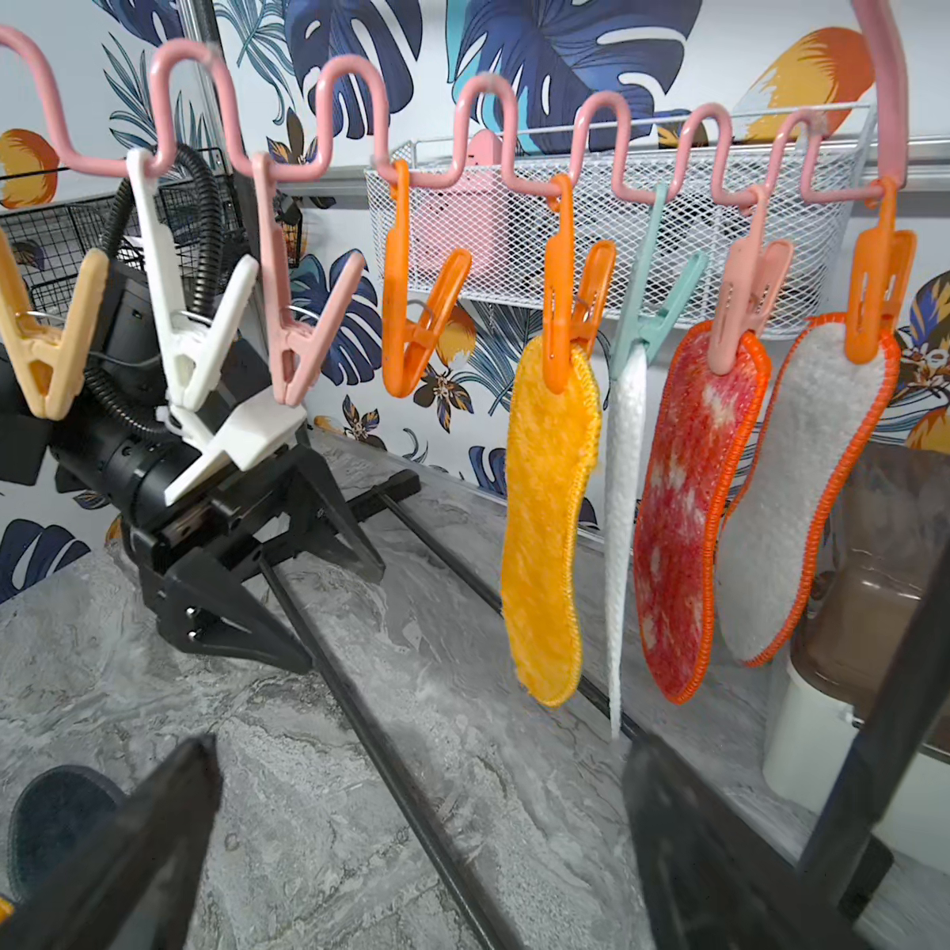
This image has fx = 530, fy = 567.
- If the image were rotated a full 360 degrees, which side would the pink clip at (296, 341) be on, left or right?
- left
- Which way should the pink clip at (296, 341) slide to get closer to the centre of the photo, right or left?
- right
